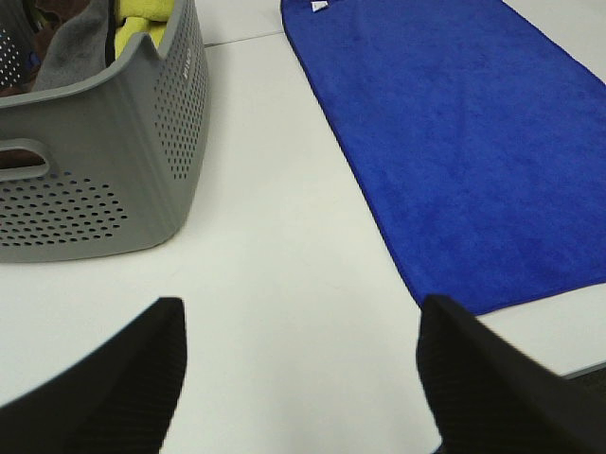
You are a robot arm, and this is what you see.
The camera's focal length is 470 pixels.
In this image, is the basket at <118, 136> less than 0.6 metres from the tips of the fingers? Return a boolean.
true
